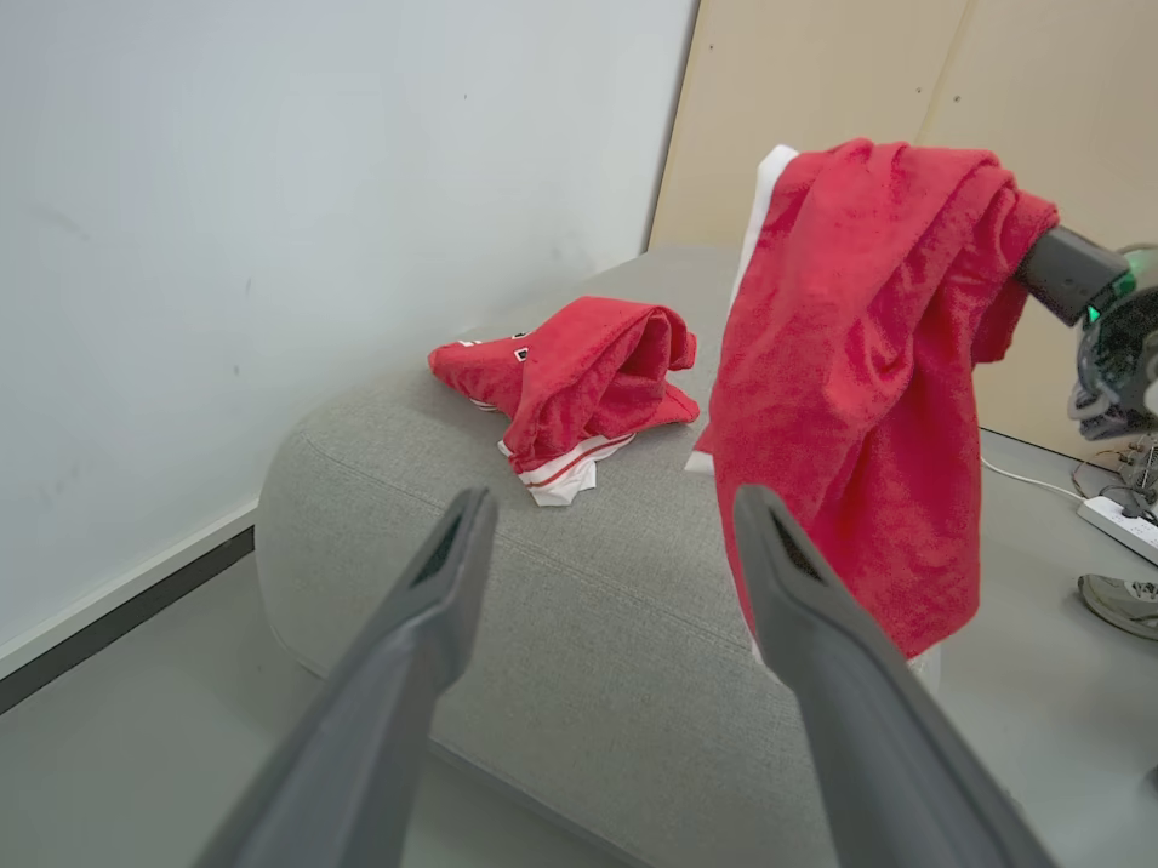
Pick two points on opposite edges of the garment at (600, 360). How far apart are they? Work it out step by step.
Real span ≈ 14.1 cm
Edges: (511, 420), (673, 311)
Span in the image = sqrt((673 - 511)^2 + (420 - 311)^2) = 195 px
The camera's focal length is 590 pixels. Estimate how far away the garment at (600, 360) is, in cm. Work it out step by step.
Depth = focal length * real span / span in the image = 590 * 14.1 / 195 = 42.7 cm
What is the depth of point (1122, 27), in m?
1.01
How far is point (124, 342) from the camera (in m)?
0.54
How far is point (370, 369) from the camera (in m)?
0.86
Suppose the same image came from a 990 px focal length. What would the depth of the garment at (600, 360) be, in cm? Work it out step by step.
Depth = focal length * real span / span in the image = 990 * 14.1 / 195 = 71.6 cm
